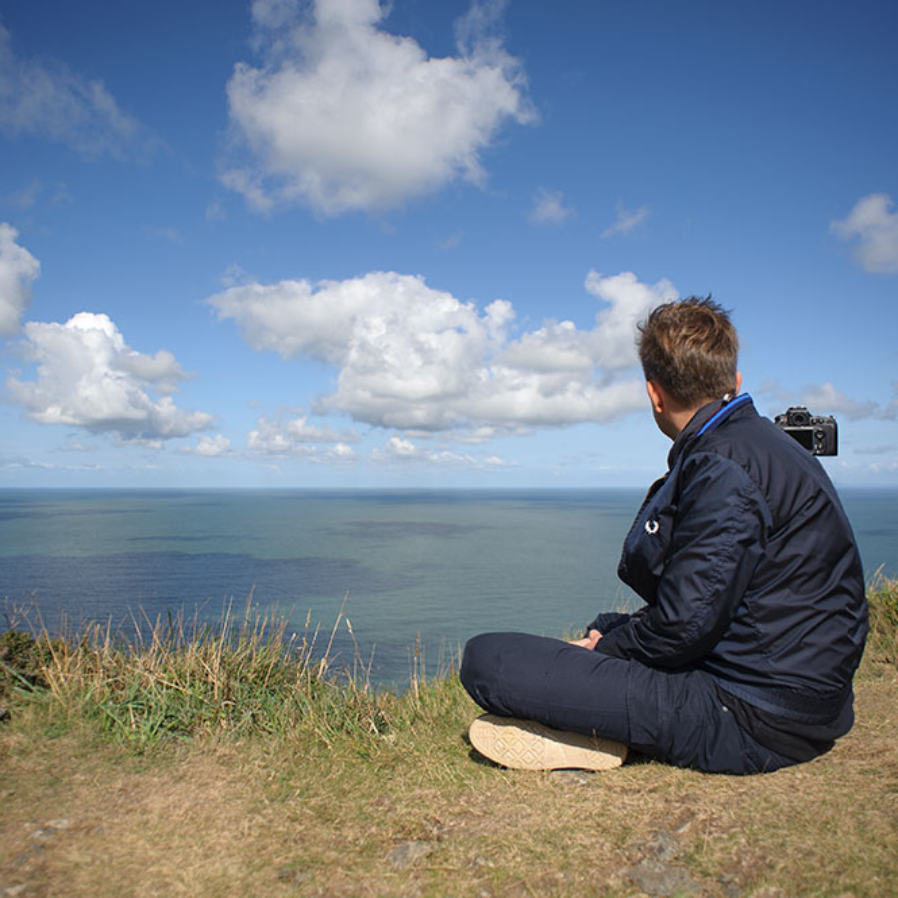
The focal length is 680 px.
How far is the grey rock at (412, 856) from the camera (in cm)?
285.9
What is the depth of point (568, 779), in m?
3.417
